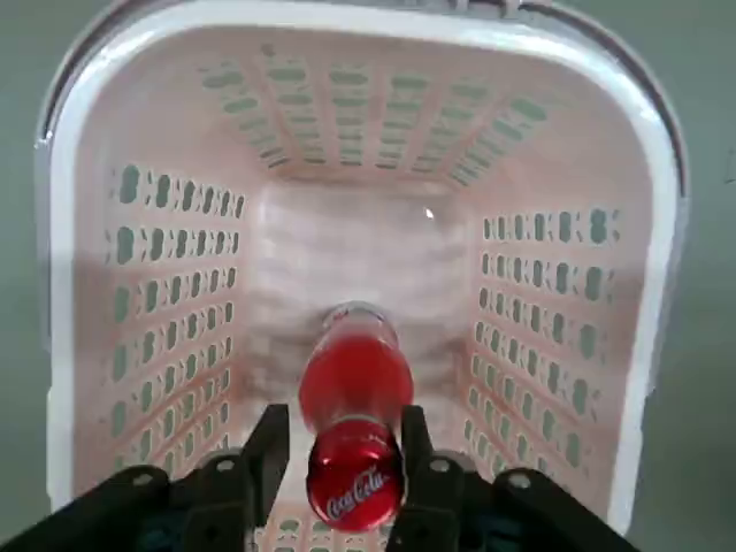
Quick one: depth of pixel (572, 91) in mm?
roughly 133 mm

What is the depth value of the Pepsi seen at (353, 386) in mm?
roughly 179 mm

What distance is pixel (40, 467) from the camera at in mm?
roughly 311 mm

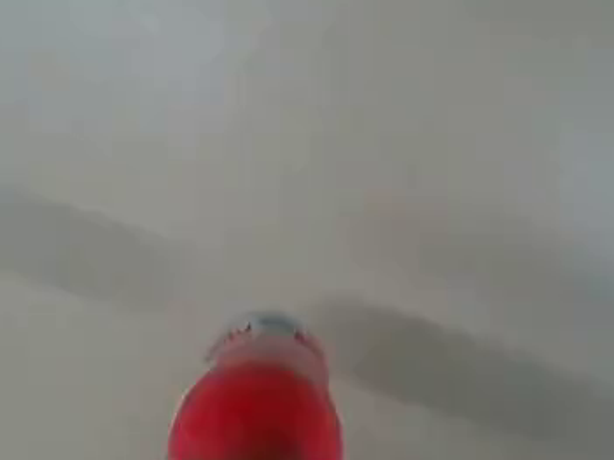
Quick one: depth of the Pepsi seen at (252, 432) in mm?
roughly 167 mm

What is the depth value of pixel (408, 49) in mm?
roughly 420 mm

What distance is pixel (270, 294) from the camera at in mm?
roughly 443 mm

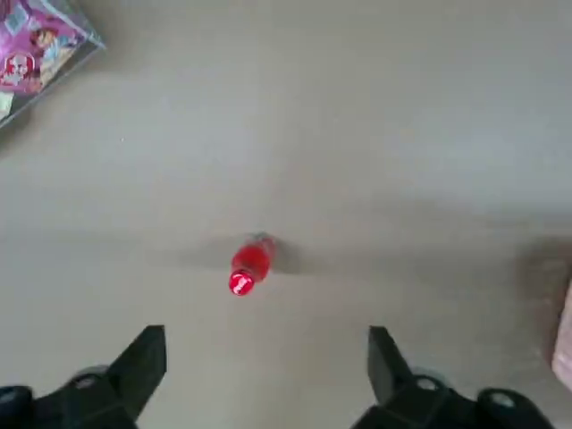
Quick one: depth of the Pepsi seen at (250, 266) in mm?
roughly 432 mm

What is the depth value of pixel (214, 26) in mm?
roughly 544 mm

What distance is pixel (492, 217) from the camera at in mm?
roughly 571 mm

